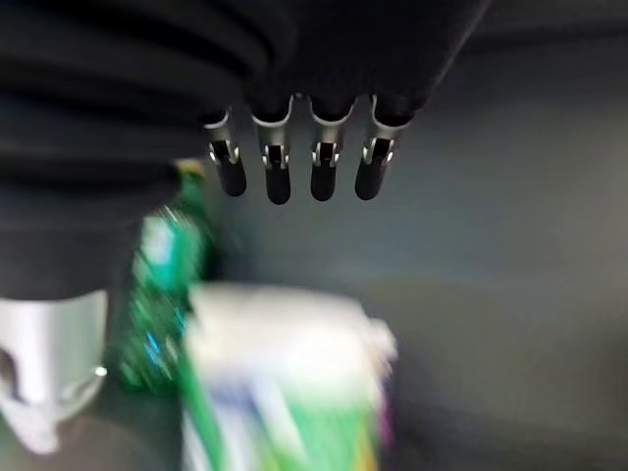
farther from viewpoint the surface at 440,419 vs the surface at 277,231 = The surface at 277,231
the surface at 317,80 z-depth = 67 millimetres
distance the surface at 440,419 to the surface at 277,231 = 242 millimetres
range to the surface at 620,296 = 250 millimetres
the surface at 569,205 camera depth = 272 millimetres
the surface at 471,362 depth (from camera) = 277 millimetres
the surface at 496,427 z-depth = 263 millimetres
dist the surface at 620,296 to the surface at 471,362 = 128 millimetres
